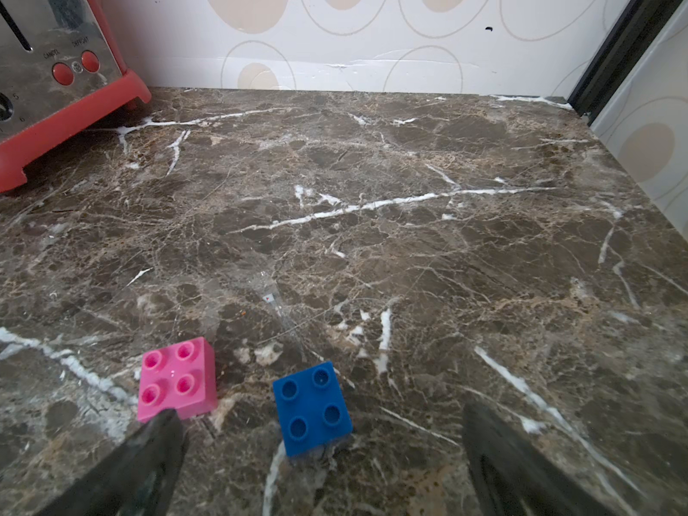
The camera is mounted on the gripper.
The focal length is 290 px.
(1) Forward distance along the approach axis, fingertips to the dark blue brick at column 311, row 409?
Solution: 1.2 inches
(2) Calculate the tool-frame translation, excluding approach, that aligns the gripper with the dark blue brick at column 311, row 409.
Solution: Left: 0.2 inches, down: 1.3 inches
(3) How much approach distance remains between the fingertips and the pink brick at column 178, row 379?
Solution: 1.5 inches
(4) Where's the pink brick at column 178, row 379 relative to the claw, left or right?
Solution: Left
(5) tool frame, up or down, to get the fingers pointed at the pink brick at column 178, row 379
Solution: Down
